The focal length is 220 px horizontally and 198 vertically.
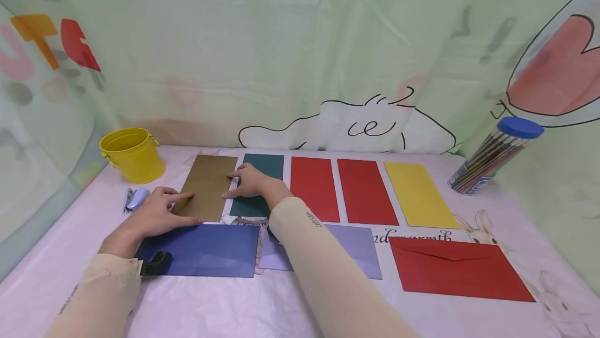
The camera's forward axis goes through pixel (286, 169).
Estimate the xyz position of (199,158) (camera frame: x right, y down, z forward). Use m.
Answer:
(-0.235, -0.034, 0.606)

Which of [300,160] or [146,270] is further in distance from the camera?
[300,160]

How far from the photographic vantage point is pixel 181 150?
62.8cm

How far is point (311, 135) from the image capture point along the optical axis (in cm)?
62.0

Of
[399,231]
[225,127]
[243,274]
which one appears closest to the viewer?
[243,274]

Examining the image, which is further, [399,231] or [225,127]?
[225,127]

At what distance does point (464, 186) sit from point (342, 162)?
0.295 metres

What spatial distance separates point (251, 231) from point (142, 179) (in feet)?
1.000

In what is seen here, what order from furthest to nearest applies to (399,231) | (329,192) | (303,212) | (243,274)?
(329,192) → (399,231) → (243,274) → (303,212)

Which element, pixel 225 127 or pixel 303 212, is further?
pixel 225 127

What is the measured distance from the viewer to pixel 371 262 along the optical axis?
413 millimetres

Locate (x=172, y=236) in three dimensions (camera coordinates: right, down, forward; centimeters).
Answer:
(-21.8, 14.1, 43.0)

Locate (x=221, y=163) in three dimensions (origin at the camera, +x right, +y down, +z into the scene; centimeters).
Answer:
(-17.2, -2.0, 59.7)

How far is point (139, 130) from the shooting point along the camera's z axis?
1.652 ft

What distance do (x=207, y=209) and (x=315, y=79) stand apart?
0.386m

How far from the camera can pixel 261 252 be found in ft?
1.378

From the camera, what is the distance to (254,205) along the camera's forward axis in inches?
19.72

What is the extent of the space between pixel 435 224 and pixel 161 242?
559 mm

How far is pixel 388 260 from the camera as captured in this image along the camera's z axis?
419 mm

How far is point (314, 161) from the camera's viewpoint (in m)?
0.619

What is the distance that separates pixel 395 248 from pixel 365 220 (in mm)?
80

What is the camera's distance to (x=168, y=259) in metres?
0.393

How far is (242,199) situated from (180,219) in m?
0.135
